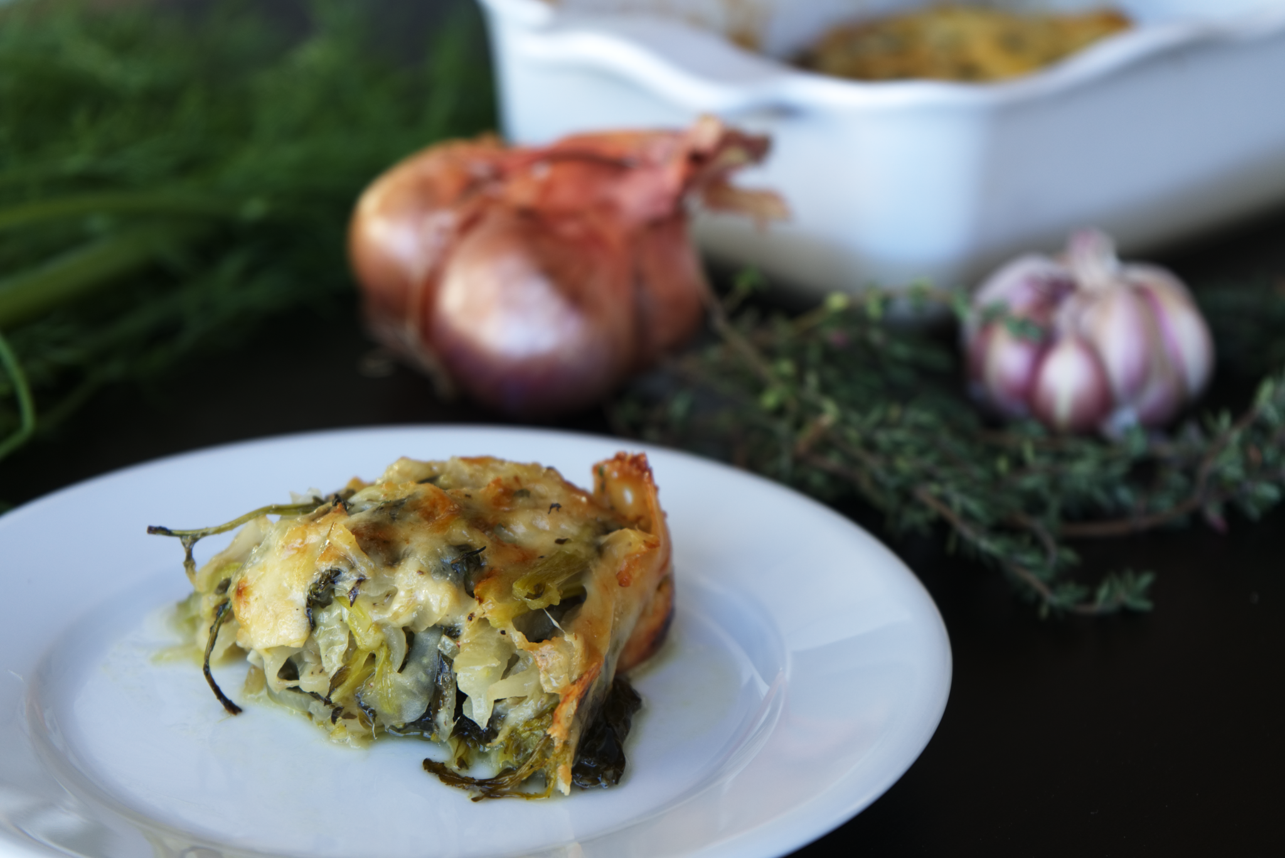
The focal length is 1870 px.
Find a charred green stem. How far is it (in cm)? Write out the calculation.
Pixel: (233, 524)
Edge pixels: (148, 531), (338, 496)
Apparent size = sqrt((338 - 148)^2 + (531 - 496)^2) = 193 px
True size ≈ 3.4 cm
Depth = focal length * true size / apparent size = 1870 * 3.4 / 193 = 32.9 cm
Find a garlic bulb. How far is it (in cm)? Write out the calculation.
Pixel: (1085, 341)
Edge pixels: (964, 328), (1211, 351)
Apparent size = sqrt((1211 - 964)^2 + (351 - 328)^2) = 248 px
True size ≈ 5.9 cm
Depth = focal length * true size / apparent size = 1870 * 5.9 / 248 = 44.5 cm
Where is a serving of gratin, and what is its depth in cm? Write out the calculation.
Pixel: (450, 615)
Edge pixels: (184, 604), (666, 627)
Apparent size = sqrt((666 - 184)^2 + (627 - 604)^2) = 483 px
True size ≈ 8.3 cm
Depth = focal length * true size / apparent size = 1870 * 8.3 / 483 = 32.1 cm
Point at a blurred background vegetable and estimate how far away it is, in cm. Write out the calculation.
Pixel: (546, 258)
Edge pixels: (365, 309), (778, 197)
Apparent size = sqrt((778 - 365)^2 + (309 - 197)^2) = 428 px
True size ≈ 10.2 cm
Depth = focal length * true size / apparent size = 1870 * 10.2 / 428 = 44.6 cm
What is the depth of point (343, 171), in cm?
54.9
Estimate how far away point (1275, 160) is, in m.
0.552
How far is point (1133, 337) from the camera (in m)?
0.437
